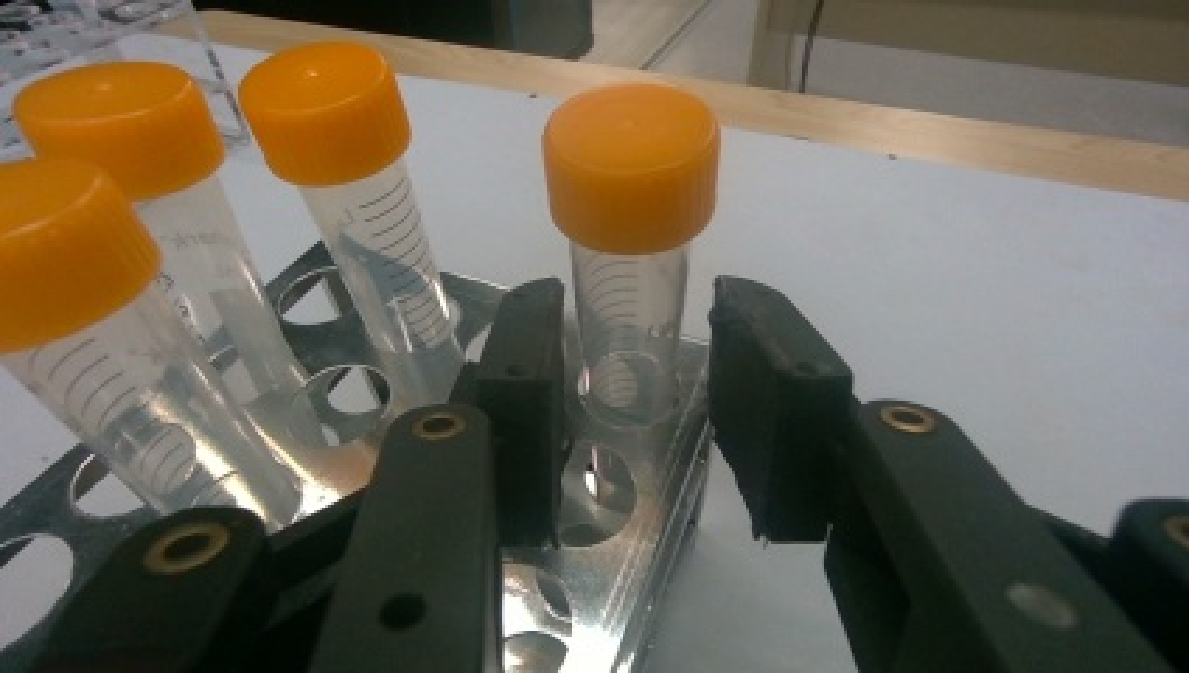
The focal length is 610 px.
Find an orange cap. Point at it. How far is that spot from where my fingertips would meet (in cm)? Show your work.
Where the fingertips would meet: at (642, 372), depth ≈ 11.2 cm
Orange cap: at (321, 93), depth ≈ 7.9 cm
Ahead = object depth − fingertip depth = 7.9 − 11.2 = -3.3 cm
Right of the fingertips ≈ -4.4 cm
Down from the fingertips ≈ -3.8 cm
Distance = √(ahead² + right² + down²) = √((-3.3)² + (-4.4)² + (-3.8)²) = 6.7 cm
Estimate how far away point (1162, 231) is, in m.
0.256
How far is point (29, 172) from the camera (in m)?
0.062
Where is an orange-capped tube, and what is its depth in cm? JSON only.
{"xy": [629, 141], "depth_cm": 6.8}
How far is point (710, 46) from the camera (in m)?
2.192
